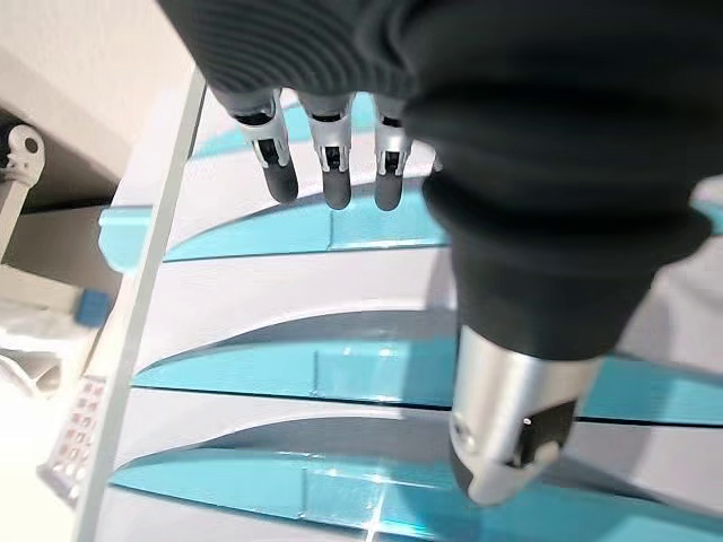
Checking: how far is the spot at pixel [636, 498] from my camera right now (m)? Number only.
0.150
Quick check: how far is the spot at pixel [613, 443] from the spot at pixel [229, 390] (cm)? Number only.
21.2
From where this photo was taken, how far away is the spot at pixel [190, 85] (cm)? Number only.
38.4
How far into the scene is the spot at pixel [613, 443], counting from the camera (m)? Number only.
0.161
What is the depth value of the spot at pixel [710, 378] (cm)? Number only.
15.9
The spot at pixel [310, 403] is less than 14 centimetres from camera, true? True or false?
False
